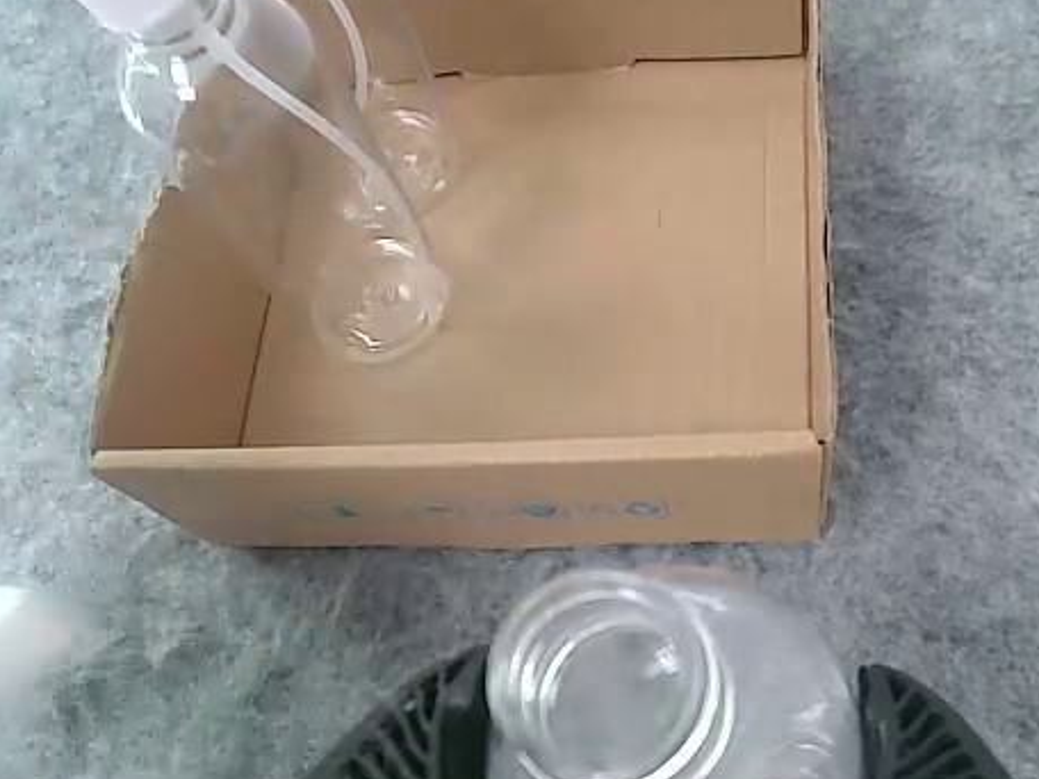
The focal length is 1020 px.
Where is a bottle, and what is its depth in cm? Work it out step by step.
Position in the image: (677, 759)
Edge pixels: (488, 769), (860, 769)
Apparent size = 860 - 488 = 372 px
True size ~ 4.7 cm
Depth = focal length * true size / apparent size = 1020 * 4.7 / 372 = 12.9 cm
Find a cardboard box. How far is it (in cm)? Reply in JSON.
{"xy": [620, 383], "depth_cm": 34.4}
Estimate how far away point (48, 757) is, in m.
0.321
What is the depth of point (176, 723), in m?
0.322
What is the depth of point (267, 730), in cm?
31.6
